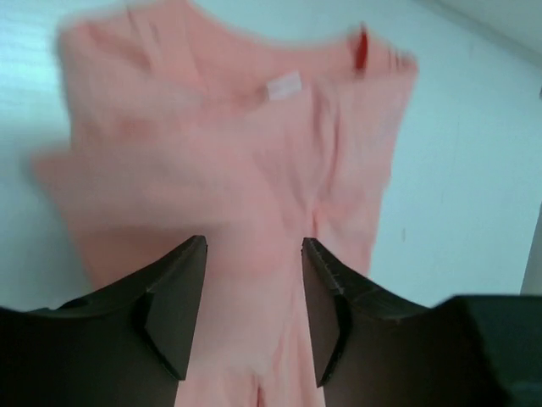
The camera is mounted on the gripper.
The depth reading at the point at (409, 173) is thirty-three centimetres.
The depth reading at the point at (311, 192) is twenty-six centimetres.
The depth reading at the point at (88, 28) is seventeen centimetres.
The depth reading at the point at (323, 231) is twenty-eight centimetres.
